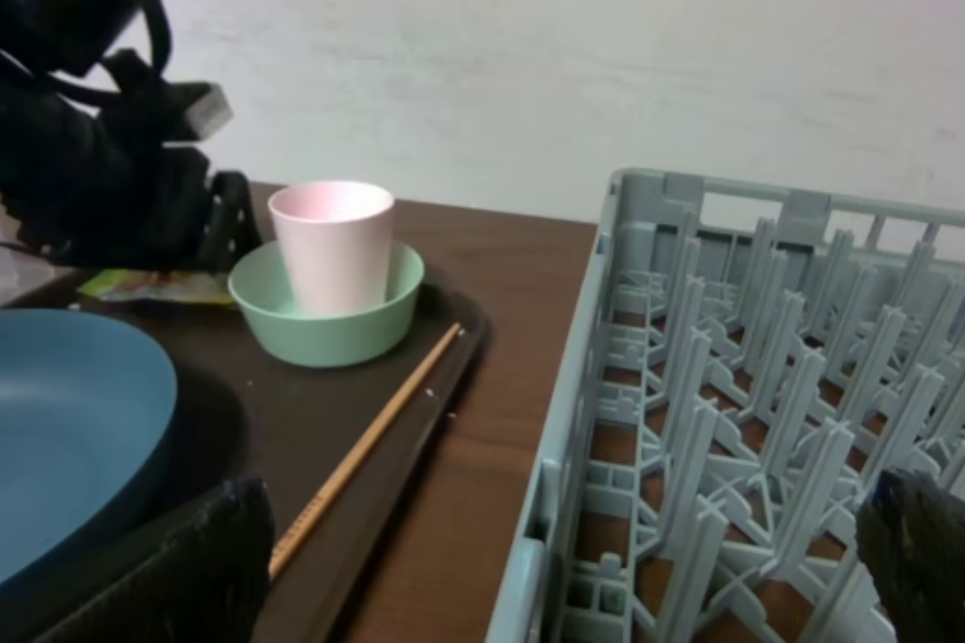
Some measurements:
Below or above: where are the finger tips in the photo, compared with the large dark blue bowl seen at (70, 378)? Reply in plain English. The finger tips appear below the large dark blue bowl seen at (70, 378) in the photo.
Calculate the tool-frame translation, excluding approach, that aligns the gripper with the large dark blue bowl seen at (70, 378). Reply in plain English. The in-plane displacement from the gripper axis to the large dark blue bowl seen at (70, 378) amounts to 269 millimetres to the left and 103 millimetres down.
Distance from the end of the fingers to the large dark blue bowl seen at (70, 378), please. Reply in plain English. The distance separating the large dark blue bowl seen at (70, 378) from the fingertips is 356 millimetres.
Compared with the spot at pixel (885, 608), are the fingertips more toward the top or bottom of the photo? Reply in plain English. The fingertips are closer to the top edge than the spot at pixel (885, 608).
